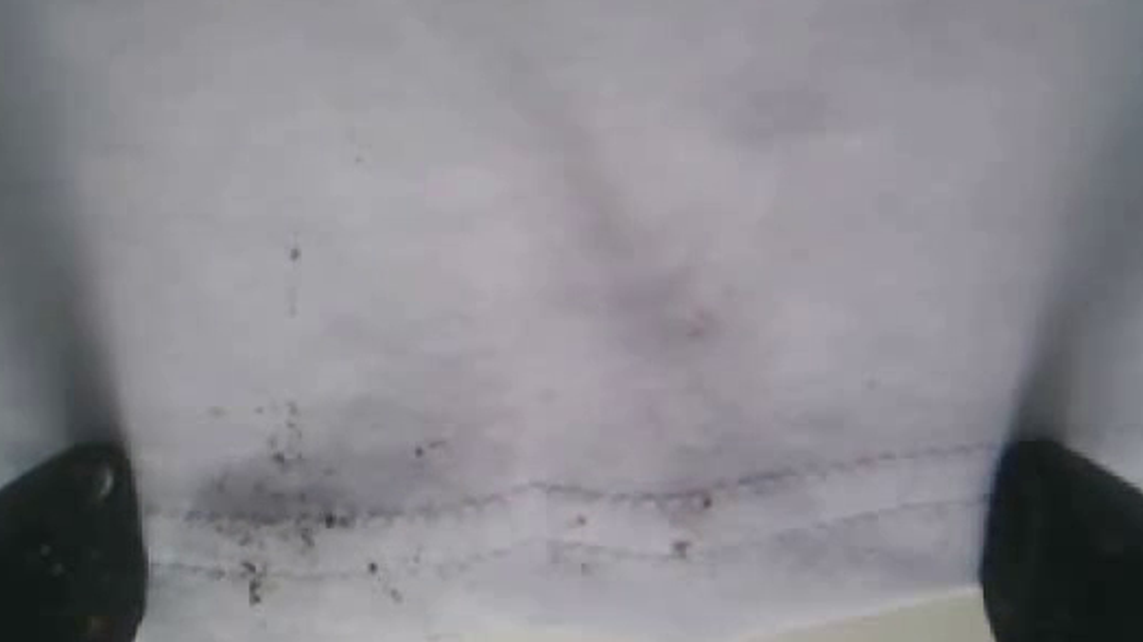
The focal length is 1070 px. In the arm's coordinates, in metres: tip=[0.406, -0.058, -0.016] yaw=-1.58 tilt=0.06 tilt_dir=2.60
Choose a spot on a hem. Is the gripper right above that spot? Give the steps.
Hem: at (586, 518)
Spot straight below the gripper: (574, 516)
Offset right in the image ≈ 0.001 m
Offset up in the image ≈ -0.001 m
Image right, in the arm's axes = (cos(yaw), sin(yaw)) = (cos(-1.58), sin(-1.58)) = (-0.009, -1.000)
Image up, in the arm's axes = (-sin(yaw), cos(yaw)) = (1.000, -0.009)
Move = offset right * image right + offset up * image up = 0.001 * (-0.009, -1.000) + (-0.001) * (1.000, -0.009) = (-0.001, -0.001) m
Target = tip + move = (0.406, -0.058) + (-0.001, -0.001) = (0.405, -0.059) m
Distance to move = sqrt((-0.001)^2 + (-0.001)^2) = 0.001 m
Lined up (within 0.02 m)? 0.001 < 0.02, so yes
